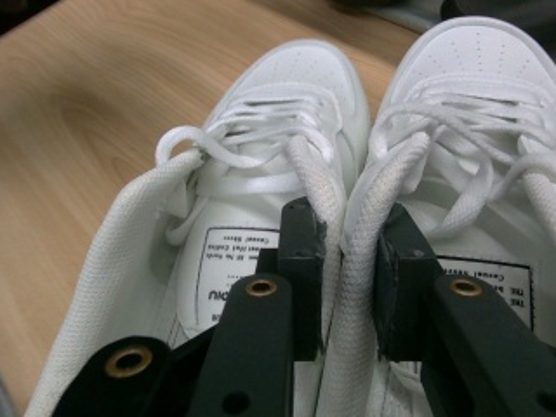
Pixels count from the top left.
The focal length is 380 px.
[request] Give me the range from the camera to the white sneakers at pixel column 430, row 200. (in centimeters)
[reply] 14.0 cm
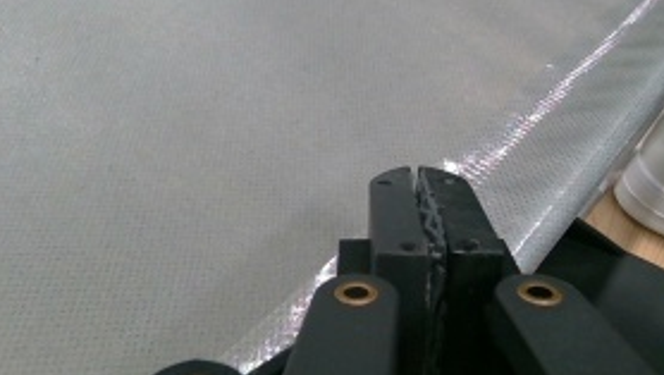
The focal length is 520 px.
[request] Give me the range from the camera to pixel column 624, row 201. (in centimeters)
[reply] 36.5 cm
